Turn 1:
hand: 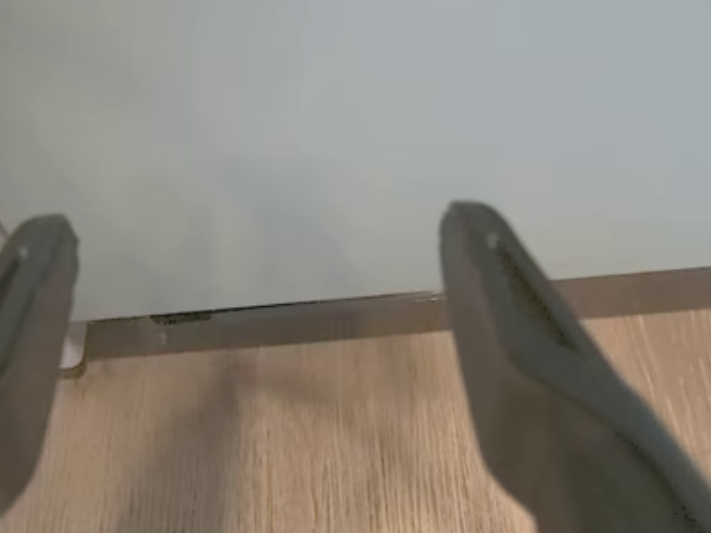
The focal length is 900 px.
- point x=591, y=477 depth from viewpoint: 7.8 cm
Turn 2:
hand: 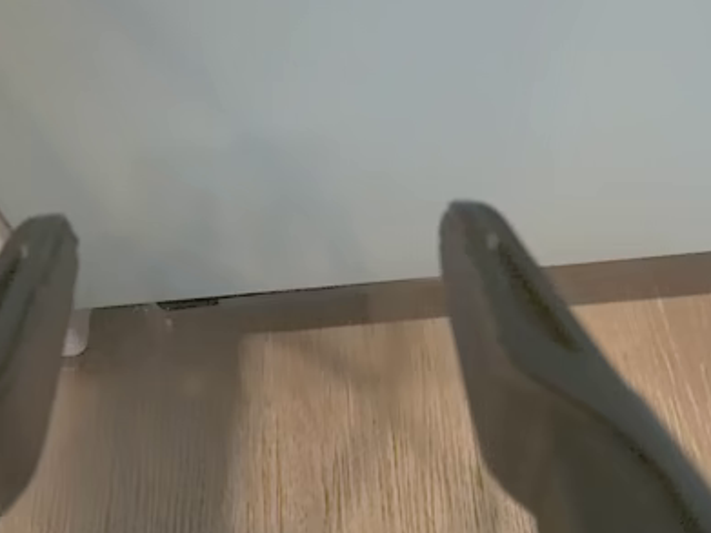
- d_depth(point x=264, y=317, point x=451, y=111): 18.9 cm
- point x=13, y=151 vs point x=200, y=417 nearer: point x=13, y=151
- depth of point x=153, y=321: 49.4 cm
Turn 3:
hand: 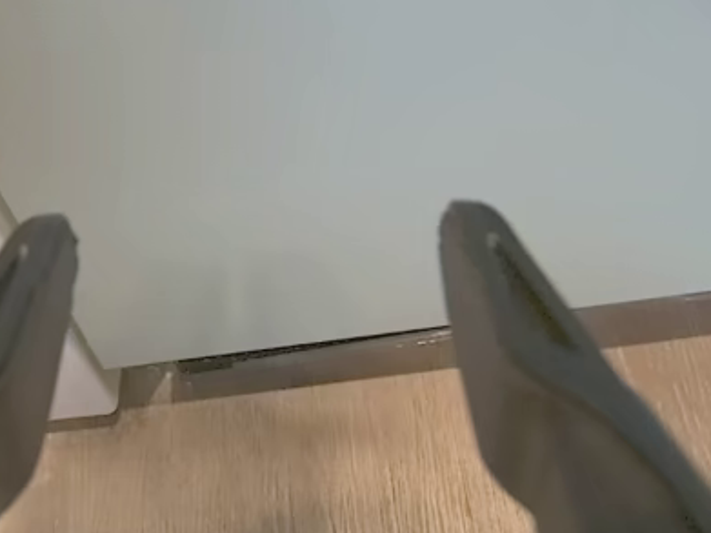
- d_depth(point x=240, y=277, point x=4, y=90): 11.1 cm
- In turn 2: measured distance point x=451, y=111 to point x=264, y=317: 22.1 cm
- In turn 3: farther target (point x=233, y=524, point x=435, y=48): point x=233, y=524
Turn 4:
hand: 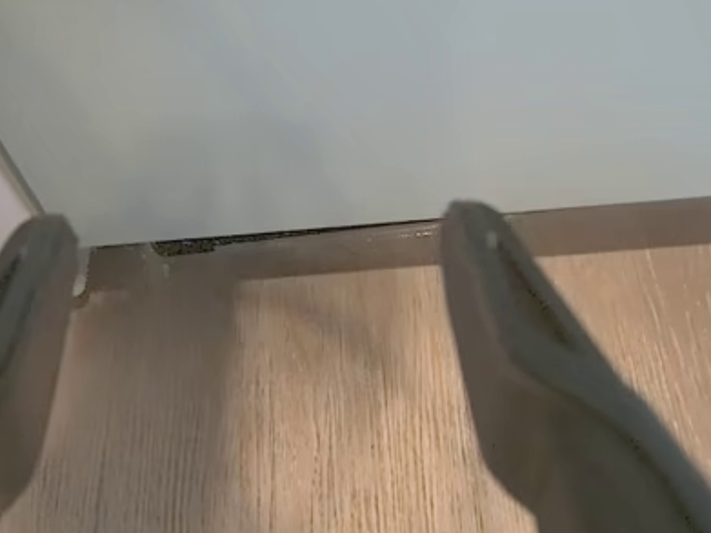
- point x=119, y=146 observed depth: 34.2 cm
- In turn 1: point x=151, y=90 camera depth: 28.5 cm
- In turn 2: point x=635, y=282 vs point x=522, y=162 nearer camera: point x=522, y=162
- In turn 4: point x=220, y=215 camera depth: 39.3 cm
